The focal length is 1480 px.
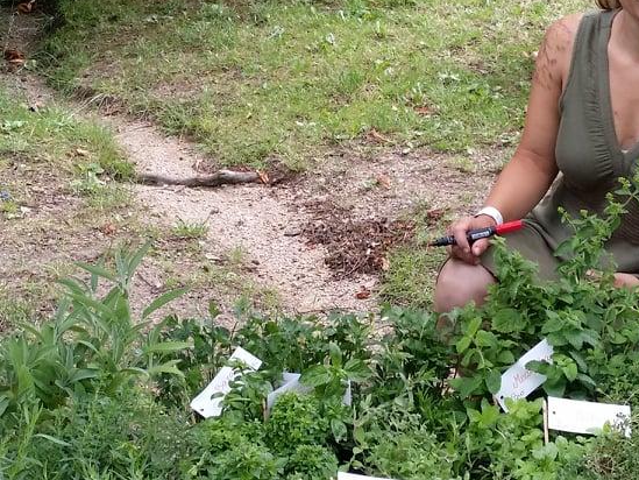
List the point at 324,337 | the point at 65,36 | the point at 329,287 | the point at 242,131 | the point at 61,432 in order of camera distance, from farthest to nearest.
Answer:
the point at 65,36 > the point at 242,131 > the point at 329,287 > the point at 324,337 > the point at 61,432

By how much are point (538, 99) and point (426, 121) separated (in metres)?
2.14

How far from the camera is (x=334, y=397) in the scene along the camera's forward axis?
100 inches

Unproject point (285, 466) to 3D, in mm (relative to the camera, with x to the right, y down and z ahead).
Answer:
(-55, 366, 2391)

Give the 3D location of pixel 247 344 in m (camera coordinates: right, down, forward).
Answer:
(-0.13, 0.19, 2.74)

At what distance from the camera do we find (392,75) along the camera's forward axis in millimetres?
5854

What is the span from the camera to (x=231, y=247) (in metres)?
4.42

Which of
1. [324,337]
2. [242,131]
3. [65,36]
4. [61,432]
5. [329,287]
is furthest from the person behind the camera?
[65,36]

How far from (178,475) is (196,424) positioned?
0.64ft

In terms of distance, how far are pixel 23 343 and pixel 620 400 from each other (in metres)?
1.04

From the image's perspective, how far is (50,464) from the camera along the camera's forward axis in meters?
2.27

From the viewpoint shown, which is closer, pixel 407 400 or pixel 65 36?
pixel 407 400

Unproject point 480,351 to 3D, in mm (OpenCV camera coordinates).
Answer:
(285, 198, 2640)

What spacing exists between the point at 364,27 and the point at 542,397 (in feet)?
13.0

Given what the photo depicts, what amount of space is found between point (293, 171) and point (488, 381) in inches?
97.1

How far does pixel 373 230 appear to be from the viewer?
453 cm

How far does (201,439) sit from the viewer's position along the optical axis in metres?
2.34

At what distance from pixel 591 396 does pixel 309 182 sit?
2411 mm

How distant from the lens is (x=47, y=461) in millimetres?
2260

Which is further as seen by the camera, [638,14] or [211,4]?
[211,4]

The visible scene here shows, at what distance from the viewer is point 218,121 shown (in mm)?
5394

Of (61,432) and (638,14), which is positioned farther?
(638,14)

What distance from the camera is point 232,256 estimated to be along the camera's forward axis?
4.33 meters
